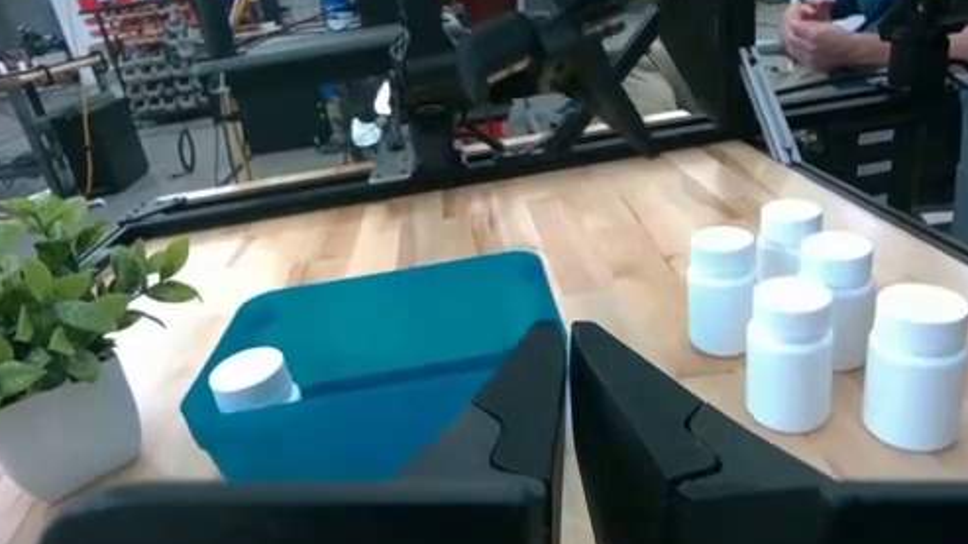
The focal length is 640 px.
What's the bottle @ x=788, y=328's width (millimeters)?
40mm

Give me the range from the camera to the plant @ x=34, y=309. Report lengths in millimeters.
306mm

Give me a length estimate for the bottle @ x=788, y=328. Report lengths in millimeters.
80mm

